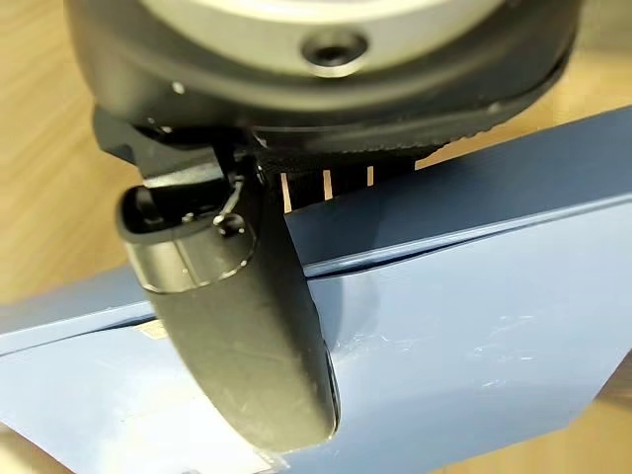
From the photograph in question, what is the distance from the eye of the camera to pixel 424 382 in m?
0.120

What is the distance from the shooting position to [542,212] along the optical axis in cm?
7.7

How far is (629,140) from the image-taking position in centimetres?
8.6

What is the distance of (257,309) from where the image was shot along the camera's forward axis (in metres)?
0.060

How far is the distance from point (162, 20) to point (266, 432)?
8.9cm

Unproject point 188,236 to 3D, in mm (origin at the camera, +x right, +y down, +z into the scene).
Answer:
(-22, -2, 52)

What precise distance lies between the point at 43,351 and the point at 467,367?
0.142m

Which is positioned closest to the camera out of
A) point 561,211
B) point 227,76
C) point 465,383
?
point 227,76

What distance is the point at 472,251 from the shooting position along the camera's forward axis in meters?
0.081

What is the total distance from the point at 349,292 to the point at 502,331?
6.0 cm

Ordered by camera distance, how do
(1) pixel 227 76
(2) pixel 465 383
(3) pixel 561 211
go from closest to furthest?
1. (1) pixel 227 76
2. (3) pixel 561 211
3. (2) pixel 465 383

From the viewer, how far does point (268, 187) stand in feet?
0.199

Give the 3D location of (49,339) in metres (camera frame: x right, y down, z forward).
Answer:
(-0.074, 0.026, 0.083)

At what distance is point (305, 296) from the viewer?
2.82 inches

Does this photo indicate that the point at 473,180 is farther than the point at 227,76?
Yes

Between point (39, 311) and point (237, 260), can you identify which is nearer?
point (237, 260)

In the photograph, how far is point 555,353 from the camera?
0.375 ft

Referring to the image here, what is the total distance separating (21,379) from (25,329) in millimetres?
33

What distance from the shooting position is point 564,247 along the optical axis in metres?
0.083

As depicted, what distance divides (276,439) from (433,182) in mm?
89

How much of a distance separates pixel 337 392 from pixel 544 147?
0.350 ft

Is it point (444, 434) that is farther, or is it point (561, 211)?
point (444, 434)

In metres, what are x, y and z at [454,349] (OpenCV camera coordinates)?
(0.050, 0.037, 0.107)
